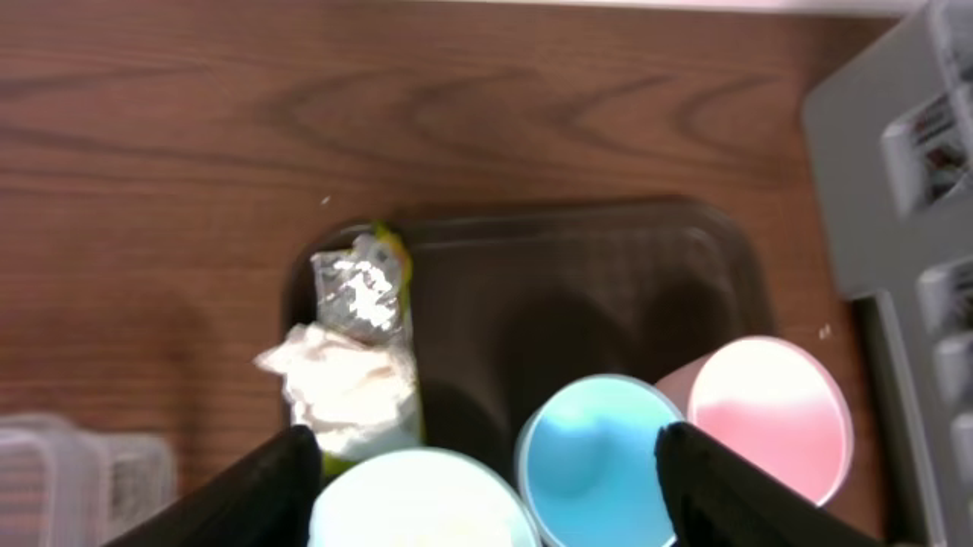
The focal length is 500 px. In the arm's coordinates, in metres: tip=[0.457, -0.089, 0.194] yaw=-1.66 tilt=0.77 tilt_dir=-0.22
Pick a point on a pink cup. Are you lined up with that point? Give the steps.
Pink cup: pixel (754, 392)
Where the gripper would land if it went straight down: (443, 434)
Gap right in the image: about 0.157 m
Gap up in the image: about 0.023 m
Image right, in the arm's axes = (cos(yaw), sin(yaw)) = (cos(-1.66), sin(-1.66)) = (-0.089, -0.996)
Image up, in the arm's axes = (-sin(yaw), cos(yaw)) = (0.996, -0.089)
Move = gap right * image right + gap up * image up = 0.157 * (-0.089, -0.996) + 0.023 * (0.996, -0.089) = (0.009, -0.158) m
New position = tip + move = (0.457, -0.089) + (0.009, -0.158) = (0.466, -0.247) m
Length of the move = sqrt(0.009^2 + (-0.158)^2) = 0.158 m
Lined up (within 0.02 m)? 0.158 >= 0.02, so no
